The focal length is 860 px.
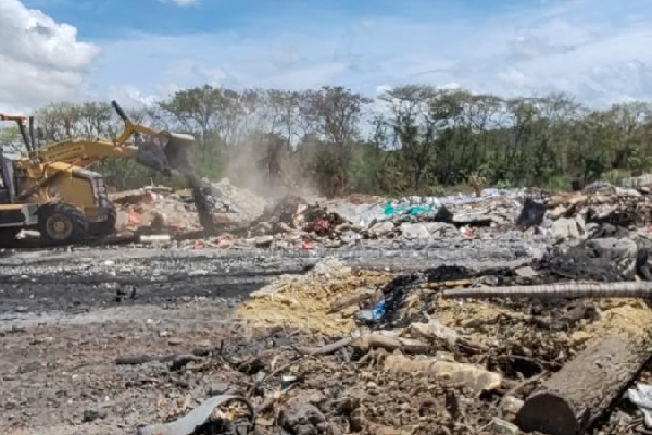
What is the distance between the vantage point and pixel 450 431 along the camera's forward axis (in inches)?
196

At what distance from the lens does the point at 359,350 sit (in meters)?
6.70

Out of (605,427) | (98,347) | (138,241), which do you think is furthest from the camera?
(138,241)

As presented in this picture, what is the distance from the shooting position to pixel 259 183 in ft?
88.8

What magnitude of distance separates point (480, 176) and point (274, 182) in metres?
8.63

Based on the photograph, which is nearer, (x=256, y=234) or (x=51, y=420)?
(x=51, y=420)

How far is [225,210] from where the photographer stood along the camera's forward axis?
76.0 ft

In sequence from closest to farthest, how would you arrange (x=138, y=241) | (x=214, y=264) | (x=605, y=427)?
(x=605, y=427) < (x=214, y=264) < (x=138, y=241)

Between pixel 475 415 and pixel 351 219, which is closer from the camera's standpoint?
pixel 475 415

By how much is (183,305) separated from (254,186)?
16.9m

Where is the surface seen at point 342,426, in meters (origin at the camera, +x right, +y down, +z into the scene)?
(0.10, 1.26, 5.21)

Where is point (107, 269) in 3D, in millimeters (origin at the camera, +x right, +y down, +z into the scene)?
(-3574, 843, 14117)

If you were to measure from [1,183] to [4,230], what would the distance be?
97cm

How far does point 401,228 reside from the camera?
18469mm

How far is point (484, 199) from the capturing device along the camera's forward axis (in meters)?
22.6

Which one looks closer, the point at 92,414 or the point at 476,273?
the point at 92,414

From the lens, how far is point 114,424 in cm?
578

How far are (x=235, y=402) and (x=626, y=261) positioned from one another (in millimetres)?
5118

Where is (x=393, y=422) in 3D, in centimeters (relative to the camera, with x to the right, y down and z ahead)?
(41, 123, 519)

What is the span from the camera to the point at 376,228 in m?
18.5

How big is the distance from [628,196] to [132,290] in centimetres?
1332

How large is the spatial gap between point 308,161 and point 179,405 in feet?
77.4

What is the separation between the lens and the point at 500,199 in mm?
22297
